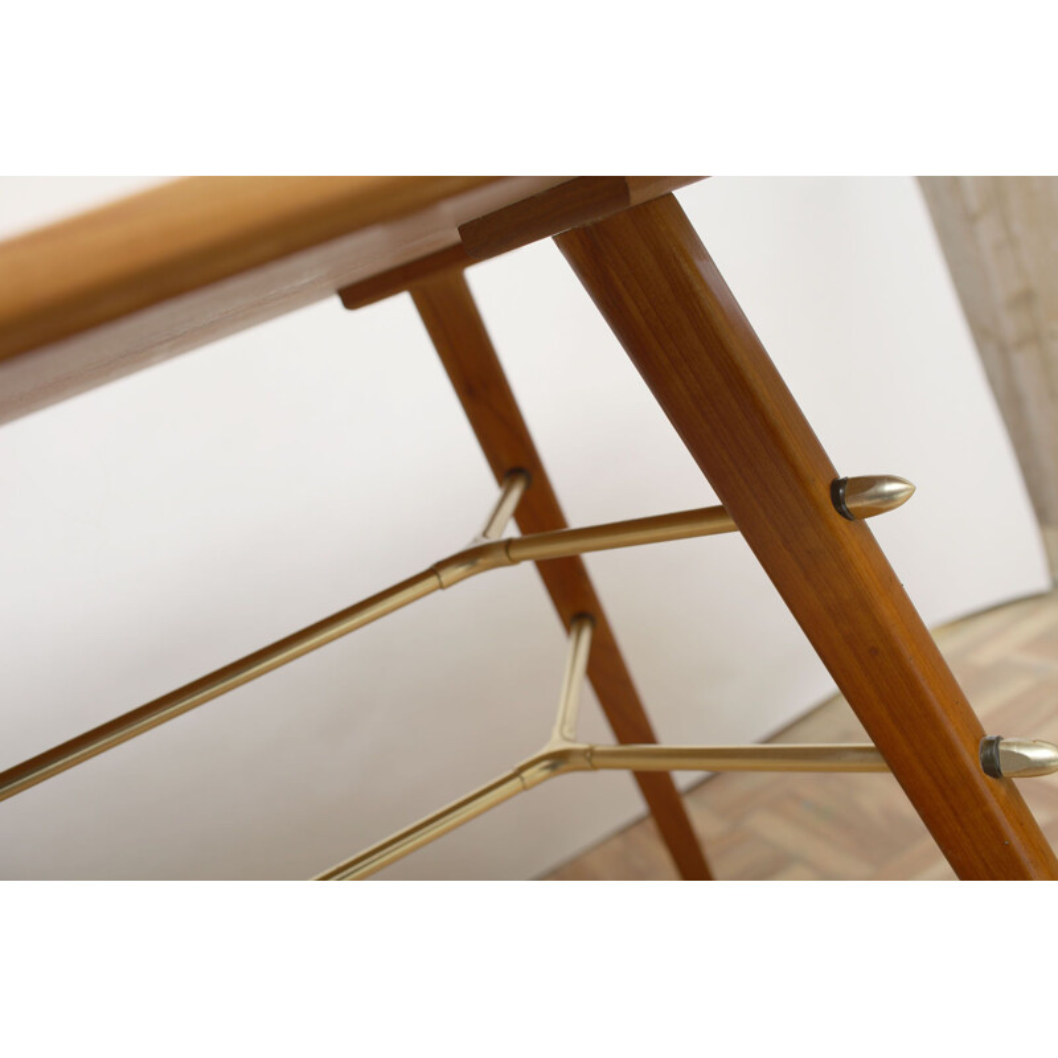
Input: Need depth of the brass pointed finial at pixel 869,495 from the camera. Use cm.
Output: Approximately 81.1 cm
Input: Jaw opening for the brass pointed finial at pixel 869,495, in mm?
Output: Approximately 20 mm
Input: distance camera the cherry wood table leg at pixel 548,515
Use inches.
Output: Approximately 50.8 in
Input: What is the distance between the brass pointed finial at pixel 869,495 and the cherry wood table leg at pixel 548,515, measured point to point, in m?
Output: Approximately 0.504 m
